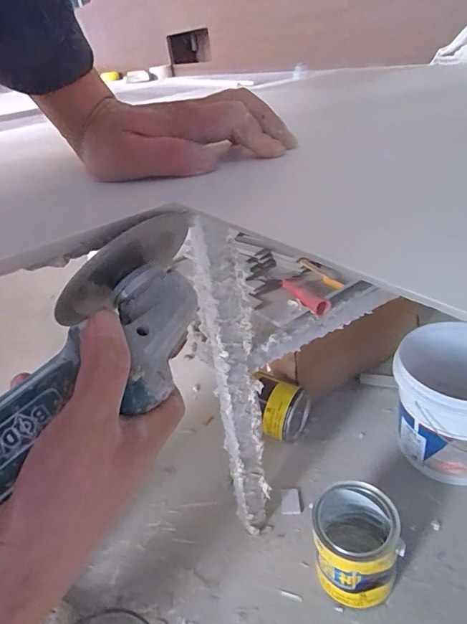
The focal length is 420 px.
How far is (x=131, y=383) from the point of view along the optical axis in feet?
0.776

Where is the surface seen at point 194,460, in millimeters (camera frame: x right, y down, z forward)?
(-98, 373, 1064)

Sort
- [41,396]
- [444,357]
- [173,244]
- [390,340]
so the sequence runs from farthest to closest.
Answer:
[390,340], [444,357], [173,244], [41,396]

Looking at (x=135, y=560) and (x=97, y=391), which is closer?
(x=97, y=391)

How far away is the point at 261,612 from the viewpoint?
0.770 meters

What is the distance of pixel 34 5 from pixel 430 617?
0.963 m

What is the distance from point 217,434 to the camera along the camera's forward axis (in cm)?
112.8

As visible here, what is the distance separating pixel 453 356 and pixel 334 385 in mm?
336

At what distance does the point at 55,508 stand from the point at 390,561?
2.175 ft

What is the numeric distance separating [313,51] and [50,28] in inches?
40.31

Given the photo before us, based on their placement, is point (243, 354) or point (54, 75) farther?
point (243, 354)

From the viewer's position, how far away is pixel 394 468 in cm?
96.7

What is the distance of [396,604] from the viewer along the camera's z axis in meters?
0.744

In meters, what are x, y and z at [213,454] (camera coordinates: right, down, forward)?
(-0.051, 0.358, 1.069)

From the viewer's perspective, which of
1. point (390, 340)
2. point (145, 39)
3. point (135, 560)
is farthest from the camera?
point (145, 39)

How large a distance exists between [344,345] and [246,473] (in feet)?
1.948

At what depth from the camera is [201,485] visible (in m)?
1.005

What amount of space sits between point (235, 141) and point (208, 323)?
1.147ft

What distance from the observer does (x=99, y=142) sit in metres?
0.309

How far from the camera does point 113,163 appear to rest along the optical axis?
30.9 cm

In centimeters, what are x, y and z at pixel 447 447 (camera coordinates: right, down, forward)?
(42.7, 27.1, 84.8)

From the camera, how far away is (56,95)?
0.307m

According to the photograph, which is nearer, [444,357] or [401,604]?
[401,604]
